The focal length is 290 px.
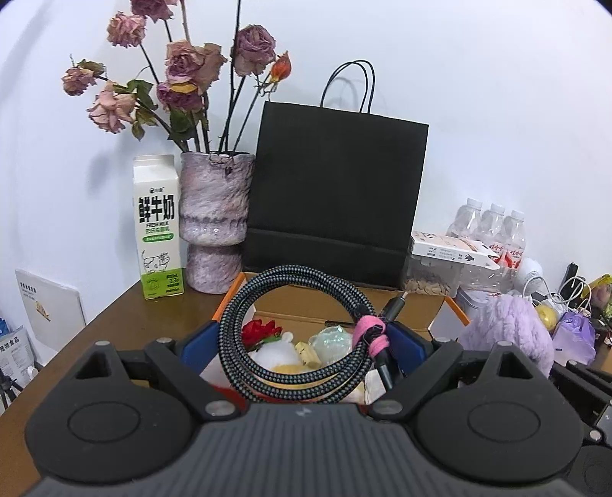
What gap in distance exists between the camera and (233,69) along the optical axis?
309 mm

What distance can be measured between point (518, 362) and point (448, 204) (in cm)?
51.7

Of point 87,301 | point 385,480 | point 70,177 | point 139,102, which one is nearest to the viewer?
point 385,480

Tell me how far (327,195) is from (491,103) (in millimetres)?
418

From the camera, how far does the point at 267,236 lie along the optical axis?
44.5 cm

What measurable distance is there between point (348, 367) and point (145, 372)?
92mm

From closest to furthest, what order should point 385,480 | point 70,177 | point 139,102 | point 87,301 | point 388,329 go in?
point 385,480
point 388,329
point 139,102
point 70,177
point 87,301

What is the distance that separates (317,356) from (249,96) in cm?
45.8

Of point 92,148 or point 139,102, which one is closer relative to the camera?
point 139,102

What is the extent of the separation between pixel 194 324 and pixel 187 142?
0.286 m

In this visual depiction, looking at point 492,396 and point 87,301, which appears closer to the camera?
point 492,396

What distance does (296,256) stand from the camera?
17.76 inches

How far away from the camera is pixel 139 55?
1.438 ft

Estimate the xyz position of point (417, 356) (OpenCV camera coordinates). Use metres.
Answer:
(0.044, 0.040, 0.100)

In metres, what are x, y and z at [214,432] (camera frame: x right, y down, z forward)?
(-0.019, 0.037, 0.050)

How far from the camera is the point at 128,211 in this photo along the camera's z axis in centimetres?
56.2

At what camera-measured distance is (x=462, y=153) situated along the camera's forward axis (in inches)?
18.91

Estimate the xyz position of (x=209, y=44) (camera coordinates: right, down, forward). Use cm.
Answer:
(-12.3, -27.0, 27.8)

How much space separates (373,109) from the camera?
470mm

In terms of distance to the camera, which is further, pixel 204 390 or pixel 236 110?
pixel 236 110

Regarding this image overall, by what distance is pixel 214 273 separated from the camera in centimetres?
47.2

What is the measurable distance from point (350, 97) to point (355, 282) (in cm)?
33.6

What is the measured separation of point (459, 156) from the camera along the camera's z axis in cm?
48.3
